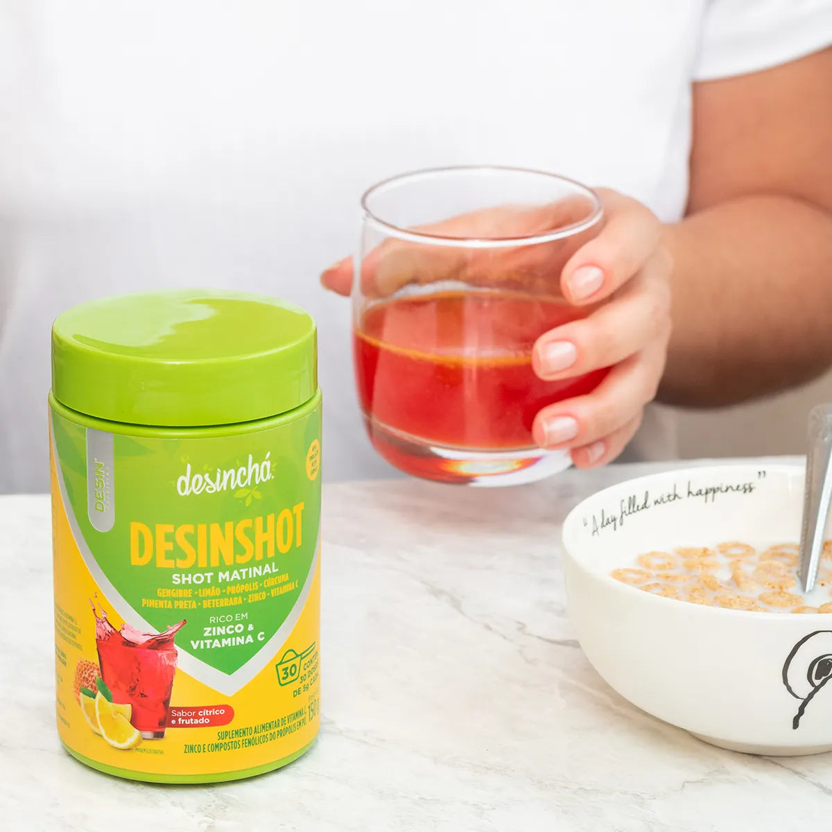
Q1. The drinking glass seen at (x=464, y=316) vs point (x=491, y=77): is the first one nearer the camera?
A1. yes

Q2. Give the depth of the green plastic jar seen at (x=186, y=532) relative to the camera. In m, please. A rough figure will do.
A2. 0.48 m

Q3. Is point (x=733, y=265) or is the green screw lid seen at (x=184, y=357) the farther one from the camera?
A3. point (x=733, y=265)

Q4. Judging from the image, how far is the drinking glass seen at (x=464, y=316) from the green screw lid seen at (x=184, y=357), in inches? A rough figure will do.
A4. 7 in

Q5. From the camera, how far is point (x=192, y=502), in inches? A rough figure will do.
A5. 19 in

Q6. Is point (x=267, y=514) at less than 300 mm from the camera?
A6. no

